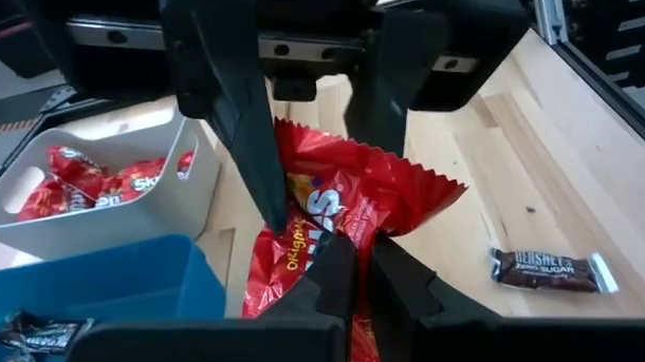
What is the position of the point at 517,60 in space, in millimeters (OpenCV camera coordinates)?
(223, -138, 387)

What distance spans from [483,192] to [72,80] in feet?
0.921

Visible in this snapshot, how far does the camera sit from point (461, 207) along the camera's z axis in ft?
0.920

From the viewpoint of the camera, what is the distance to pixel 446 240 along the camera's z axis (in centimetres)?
26.5

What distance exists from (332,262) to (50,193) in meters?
0.400

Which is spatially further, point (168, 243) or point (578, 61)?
point (578, 61)

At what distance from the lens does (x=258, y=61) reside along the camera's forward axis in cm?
11.3

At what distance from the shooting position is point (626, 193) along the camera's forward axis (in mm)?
252

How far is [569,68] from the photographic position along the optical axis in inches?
14.07

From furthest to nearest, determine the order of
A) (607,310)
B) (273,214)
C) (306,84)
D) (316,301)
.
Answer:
(607,310) > (306,84) > (273,214) > (316,301)

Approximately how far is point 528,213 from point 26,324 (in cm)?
42.9

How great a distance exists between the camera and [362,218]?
0.099 meters

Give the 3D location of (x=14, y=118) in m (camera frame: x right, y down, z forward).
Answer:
(-2.570, -0.519, 2.877)

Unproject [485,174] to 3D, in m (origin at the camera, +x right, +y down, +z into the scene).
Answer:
(0.142, -0.005, 0.296)

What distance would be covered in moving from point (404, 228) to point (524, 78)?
0.350m

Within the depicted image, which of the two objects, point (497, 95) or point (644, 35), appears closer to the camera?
point (497, 95)

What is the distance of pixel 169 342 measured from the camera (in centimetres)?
3.5

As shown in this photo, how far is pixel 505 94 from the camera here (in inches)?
13.96

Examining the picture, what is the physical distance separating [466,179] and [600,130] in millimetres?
126

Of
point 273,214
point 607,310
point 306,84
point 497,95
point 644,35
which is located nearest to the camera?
point 273,214

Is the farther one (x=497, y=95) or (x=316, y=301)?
(x=497, y=95)

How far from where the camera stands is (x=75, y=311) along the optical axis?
30.6 cm

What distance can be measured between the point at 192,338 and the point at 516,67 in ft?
1.444
